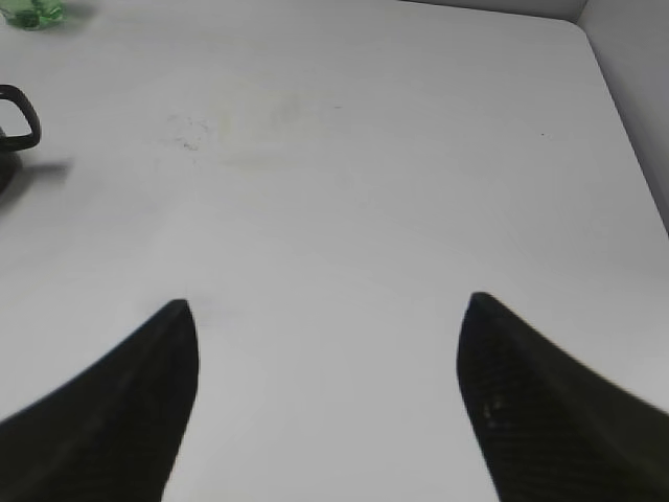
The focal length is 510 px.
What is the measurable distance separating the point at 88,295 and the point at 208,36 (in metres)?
0.320

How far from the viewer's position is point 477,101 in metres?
0.507

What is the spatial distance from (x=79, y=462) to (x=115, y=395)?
0.047ft

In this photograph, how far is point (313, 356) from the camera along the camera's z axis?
1.085ft

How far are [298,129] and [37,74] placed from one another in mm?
253

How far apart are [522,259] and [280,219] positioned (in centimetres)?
18.7

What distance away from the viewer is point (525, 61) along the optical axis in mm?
557

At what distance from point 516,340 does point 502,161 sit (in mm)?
387

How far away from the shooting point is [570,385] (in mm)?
82

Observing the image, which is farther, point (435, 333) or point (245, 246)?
point (245, 246)

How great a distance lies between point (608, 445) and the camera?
0.066 m

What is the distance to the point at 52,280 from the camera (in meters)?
0.350

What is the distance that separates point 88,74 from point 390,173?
30.2 centimetres

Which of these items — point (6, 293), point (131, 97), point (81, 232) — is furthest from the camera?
point (131, 97)

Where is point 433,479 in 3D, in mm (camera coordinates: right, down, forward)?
(54, 139, 292)

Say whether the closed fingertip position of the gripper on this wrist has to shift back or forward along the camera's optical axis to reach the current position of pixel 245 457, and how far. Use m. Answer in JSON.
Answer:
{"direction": "forward", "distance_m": 0.170}

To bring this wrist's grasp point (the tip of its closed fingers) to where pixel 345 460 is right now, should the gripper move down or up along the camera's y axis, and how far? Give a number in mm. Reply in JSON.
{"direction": "down", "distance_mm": 105}

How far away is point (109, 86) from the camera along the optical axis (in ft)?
1.576

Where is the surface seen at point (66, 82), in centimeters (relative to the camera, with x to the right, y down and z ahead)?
(-25.0, -13.9, 47.9)

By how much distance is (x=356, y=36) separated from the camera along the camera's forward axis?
1.849 ft

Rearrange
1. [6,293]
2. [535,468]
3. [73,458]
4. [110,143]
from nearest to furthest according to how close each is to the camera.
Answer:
[73,458] → [535,468] → [6,293] → [110,143]

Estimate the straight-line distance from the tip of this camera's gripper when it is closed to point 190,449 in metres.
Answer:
0.213

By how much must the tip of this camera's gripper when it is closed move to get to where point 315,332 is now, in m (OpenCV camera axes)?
(-0.013, 0.041, 0.220)

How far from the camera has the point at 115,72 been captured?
1.619 ft

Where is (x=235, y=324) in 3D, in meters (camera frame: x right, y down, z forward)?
(-0.067, 0.061, 0.340)

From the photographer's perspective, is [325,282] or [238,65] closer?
[325,282]
